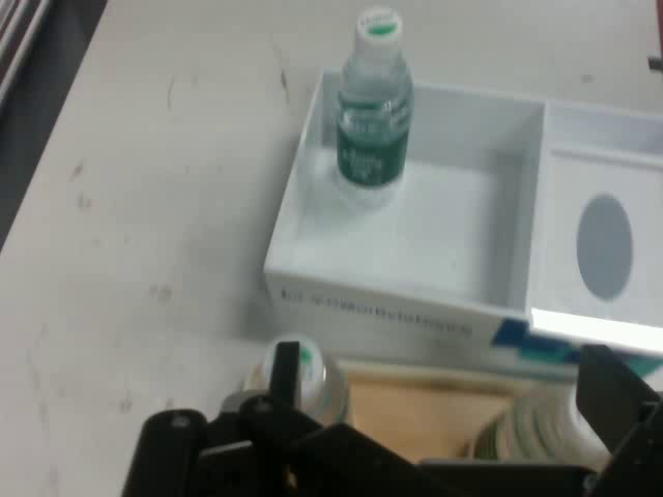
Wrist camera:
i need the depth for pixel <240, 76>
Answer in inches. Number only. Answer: 25.3
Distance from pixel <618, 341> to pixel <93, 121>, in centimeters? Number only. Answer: 50.9
